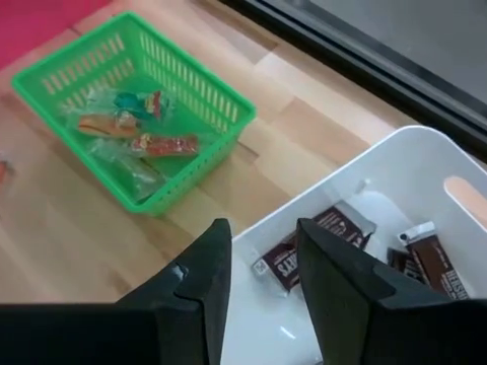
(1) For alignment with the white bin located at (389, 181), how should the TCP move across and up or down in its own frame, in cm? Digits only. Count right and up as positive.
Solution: [10.4, -3.5]
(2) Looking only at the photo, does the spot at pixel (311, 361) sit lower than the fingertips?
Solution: yes
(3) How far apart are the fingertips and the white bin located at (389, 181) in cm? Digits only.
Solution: 18.0
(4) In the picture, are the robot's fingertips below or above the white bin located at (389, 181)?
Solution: below
